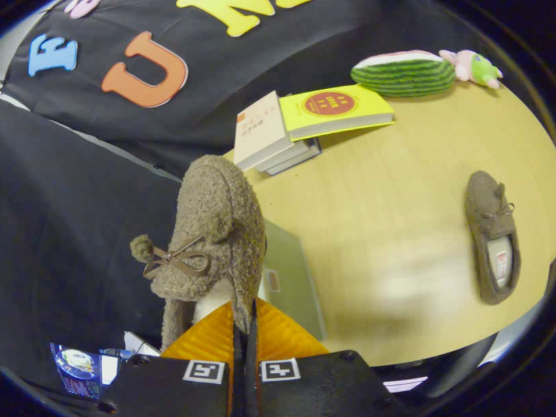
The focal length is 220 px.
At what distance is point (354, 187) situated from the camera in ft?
1.526

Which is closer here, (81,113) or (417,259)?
(417,259)

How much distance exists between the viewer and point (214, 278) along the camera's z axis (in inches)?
4.74

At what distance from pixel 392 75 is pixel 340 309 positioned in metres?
0.600

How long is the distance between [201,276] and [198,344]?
0.051 metres

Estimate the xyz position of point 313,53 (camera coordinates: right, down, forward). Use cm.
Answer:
(14.5, -56.8, 52.0)

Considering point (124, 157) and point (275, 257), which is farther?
point (124, 157)

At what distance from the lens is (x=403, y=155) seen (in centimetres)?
41.5

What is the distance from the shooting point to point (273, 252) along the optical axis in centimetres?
33.6

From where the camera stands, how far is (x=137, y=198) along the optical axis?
823 mm

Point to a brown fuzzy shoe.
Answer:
(215, 235)

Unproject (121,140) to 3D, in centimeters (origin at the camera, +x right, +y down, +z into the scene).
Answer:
(-66.6, -34.9, 73.2)

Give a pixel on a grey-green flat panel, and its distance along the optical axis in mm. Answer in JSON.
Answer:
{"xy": [293, 272], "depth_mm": 364}

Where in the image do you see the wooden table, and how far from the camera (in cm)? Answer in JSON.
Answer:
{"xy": [385, 201], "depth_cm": 40.5}

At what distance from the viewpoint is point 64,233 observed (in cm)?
53.7

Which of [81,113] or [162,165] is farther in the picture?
[162,165]

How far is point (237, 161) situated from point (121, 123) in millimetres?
593

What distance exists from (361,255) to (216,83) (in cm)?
71.5

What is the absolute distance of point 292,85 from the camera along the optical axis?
641 mm

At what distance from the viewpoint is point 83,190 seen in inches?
24.31
